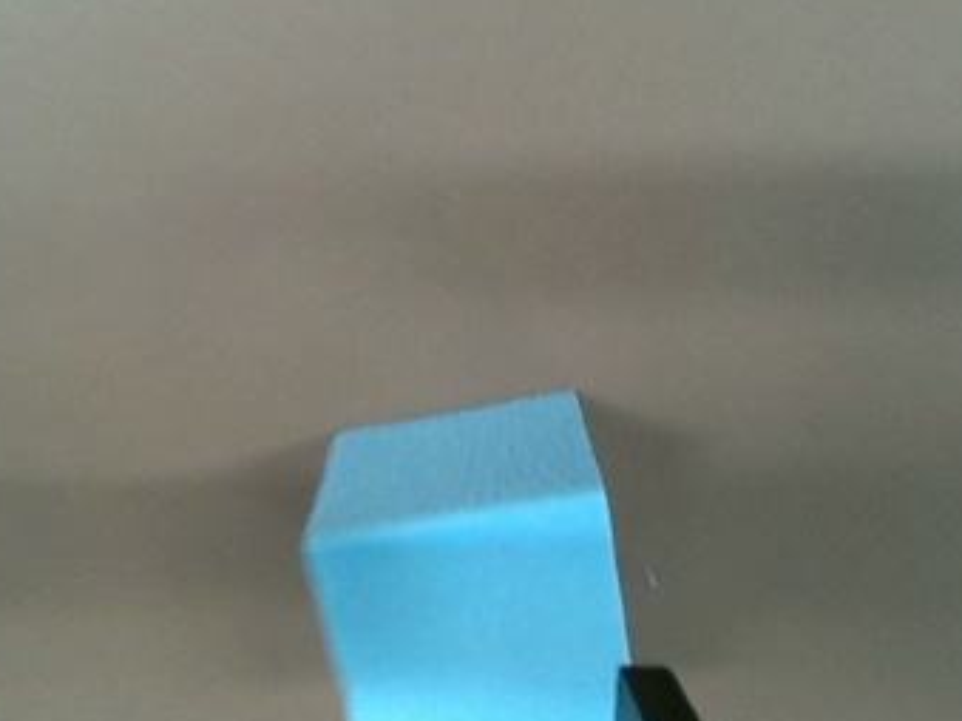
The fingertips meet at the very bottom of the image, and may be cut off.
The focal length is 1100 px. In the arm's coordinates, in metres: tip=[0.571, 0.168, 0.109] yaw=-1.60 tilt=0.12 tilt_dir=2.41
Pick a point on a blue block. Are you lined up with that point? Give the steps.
Blue block: pixel (472, 600)
Where the gripper would land: (336, 553)
Offset right in the picture ≈ 0.026 m
Offset up in the picture ≈ -0.008 m
Picture right, in the arm's axes = (cos(yaw), sin(yaw)) = (cos(-1.60), sin(-1.60)) = (-0.029, -1.000)
Picture up, in the arm's axes = (-sin(yaw), cos(yaw)) = (1.000, -0.029)
Move = offset right * picture right + offset up * picture up = 0.026 * (-0.029, -1.000) + (-0.008) * (1.000, -0.029) = (-0.009, -0.026) m
Goal = tip + move = (0.571, 0.168) + (-0.009, -0.026) = (0.562, 0.142) m
Distance to move = sqrt((-0.009)^2 + (-0.026)^2) = 0.028 m
Lined up (within 0.02 m)? 0.028 >= 0.02, so no
